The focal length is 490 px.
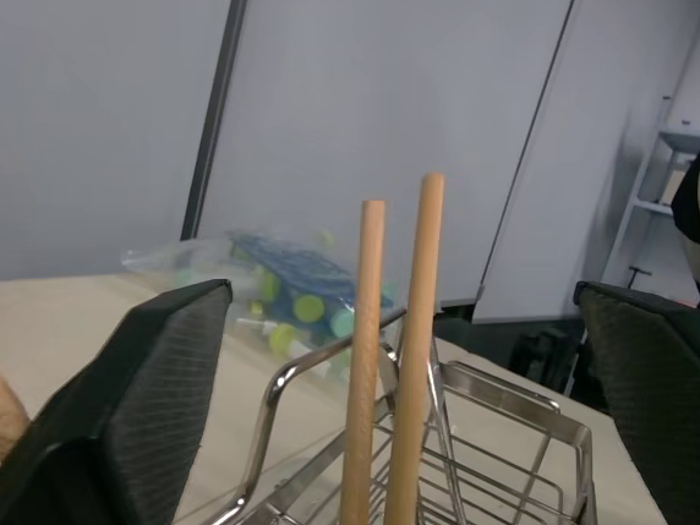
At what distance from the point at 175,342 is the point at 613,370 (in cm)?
7.5

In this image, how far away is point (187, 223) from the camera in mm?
964

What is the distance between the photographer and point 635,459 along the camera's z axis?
0.253 feet

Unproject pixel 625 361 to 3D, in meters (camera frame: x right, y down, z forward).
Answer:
(0.047, 0.017, 0.081)

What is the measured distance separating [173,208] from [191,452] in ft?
3.025

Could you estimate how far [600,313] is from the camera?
91 millimetres

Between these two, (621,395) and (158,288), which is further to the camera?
(158,288)

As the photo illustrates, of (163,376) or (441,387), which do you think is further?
(441,387)

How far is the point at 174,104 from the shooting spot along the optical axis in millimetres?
864

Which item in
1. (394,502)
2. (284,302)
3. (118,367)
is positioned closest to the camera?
(118,367)

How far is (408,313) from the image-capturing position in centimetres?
10.2

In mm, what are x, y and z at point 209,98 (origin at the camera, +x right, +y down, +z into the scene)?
(-264, -311, 913)

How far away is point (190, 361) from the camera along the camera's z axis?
0.259ft

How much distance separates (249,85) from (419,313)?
0.963 m

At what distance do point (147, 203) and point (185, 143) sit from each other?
13.2 centimetres

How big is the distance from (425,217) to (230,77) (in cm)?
92.1

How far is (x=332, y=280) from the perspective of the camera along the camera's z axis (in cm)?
57.3

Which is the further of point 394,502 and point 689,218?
point 689,218

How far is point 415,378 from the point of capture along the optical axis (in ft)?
0.315

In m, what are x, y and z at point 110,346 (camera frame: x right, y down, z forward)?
(-0.033, 0.012, 0.068)

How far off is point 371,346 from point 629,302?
5.9 cm

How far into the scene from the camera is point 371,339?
12.0 centimetres

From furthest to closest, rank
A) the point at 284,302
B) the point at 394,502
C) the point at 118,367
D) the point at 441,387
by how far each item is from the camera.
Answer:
the point at 284,302 → the point at 441,387 → the point at 394,502 → the point at 118,367
